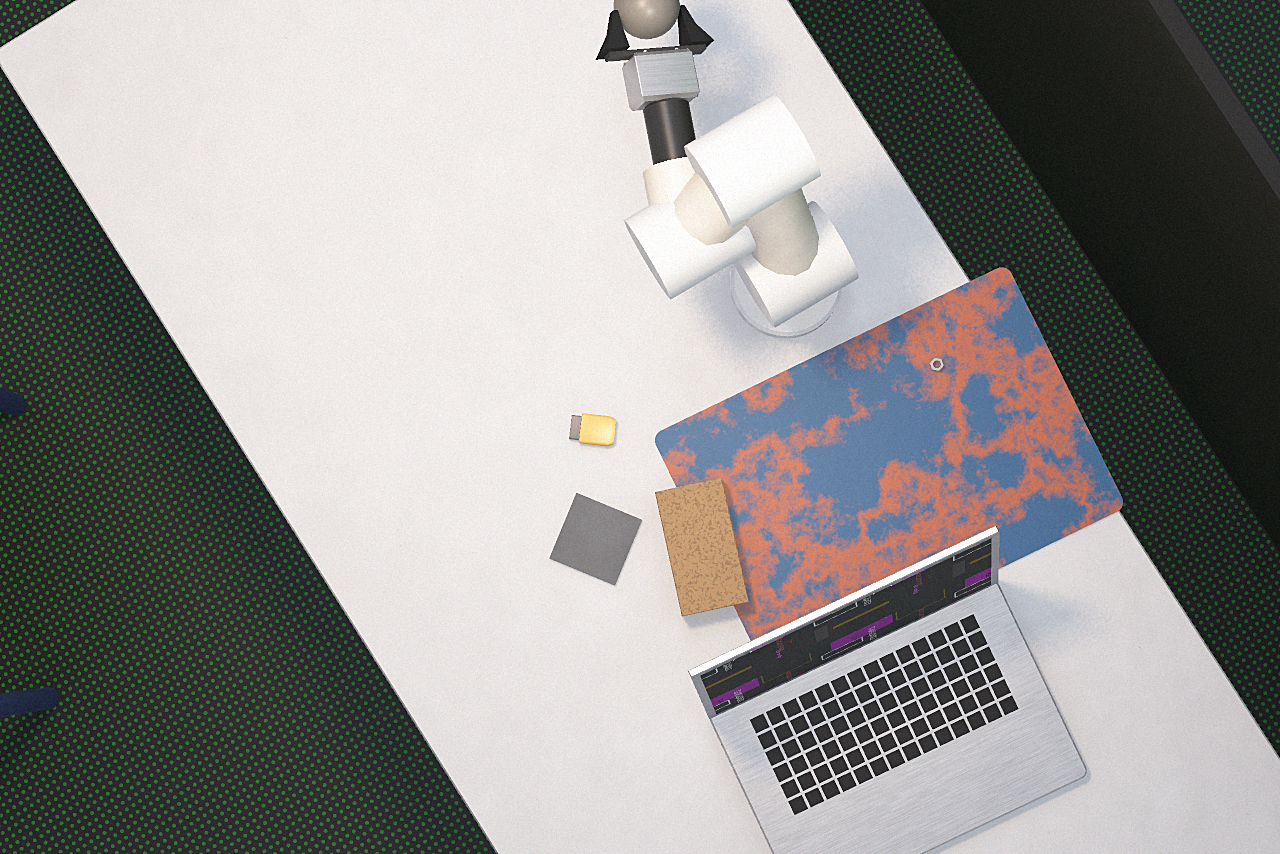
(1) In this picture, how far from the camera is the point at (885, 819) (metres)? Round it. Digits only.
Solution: 3.1
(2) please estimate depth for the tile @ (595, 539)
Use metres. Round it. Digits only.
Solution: 3.1
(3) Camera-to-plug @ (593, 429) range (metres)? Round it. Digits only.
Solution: 3.1
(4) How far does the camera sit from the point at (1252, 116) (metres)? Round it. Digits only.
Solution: 3.8
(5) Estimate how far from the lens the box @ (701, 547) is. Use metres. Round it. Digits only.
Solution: 3.1
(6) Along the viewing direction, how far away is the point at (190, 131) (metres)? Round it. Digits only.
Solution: 3.2
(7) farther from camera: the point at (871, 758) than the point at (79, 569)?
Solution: No
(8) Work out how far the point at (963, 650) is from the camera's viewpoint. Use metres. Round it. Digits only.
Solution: 3.1
